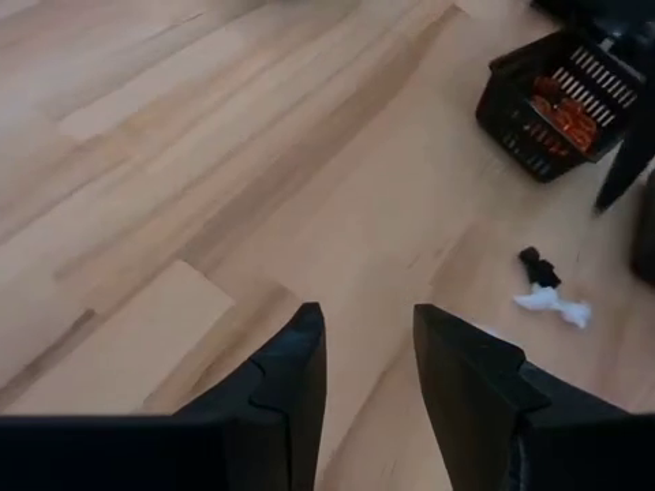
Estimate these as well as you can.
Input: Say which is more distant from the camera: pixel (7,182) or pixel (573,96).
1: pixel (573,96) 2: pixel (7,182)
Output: 1: pixel (573,96)
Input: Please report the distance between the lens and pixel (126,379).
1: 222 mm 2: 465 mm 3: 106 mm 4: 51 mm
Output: 1: 222 mm
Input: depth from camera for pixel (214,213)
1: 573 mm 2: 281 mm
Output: 2: 281 mm
